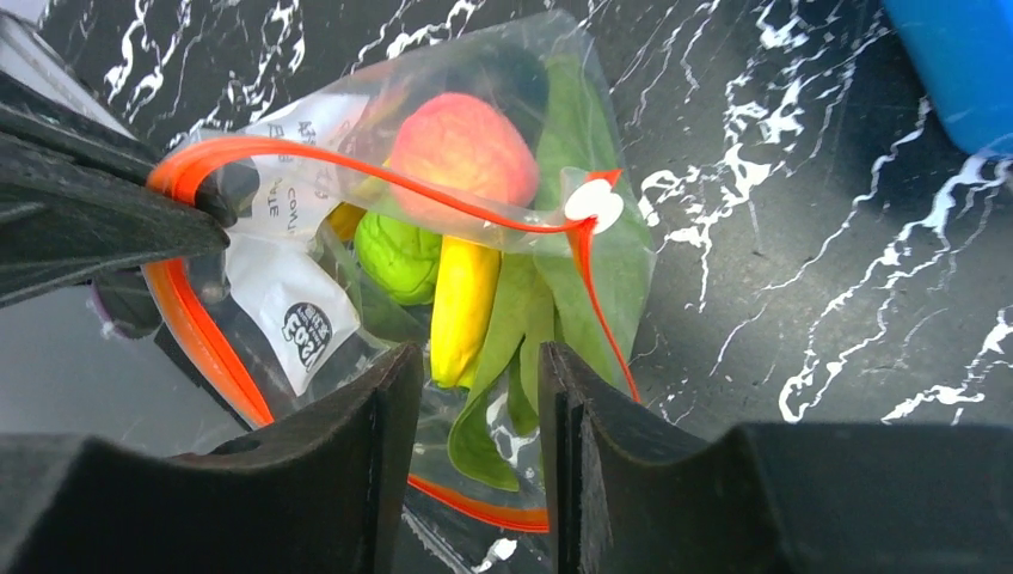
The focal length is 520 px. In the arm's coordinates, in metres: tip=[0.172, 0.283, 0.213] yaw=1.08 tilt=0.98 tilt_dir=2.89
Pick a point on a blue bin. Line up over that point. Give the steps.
Blue bin: at (955, 32)
Going straight down, the gripper lands at: (588, 335)
Offset right in the picture ≈ 0.181 m
Offset up in the picture ≈ 0.142 m
Picture right, in the arm's axes = (cos(yaw), sin(yaw)) = (cos(1.08), sin(1.08)) = (0.471, 0.882)
Picture up, in the arm's axes = (-sin(yaw), cos(yaw)) = (-0.882, 0.471)
Move = offset right × picture right + offset up × picture up = 0.181 × (0.471, 0.882) + 0.142 × (-0.882, 0.471) = (-0.040, 0.227) m
Target = tip + move = (0.172, 0.283) + (-0.040, 0.227) = (0.132, 0.510) m
Length of the move = √((-0.040)² + 0.227²) = 0.230 m
Lined up to begin with (within 0.02 m)? 0.230 ≥ 0.02, so no
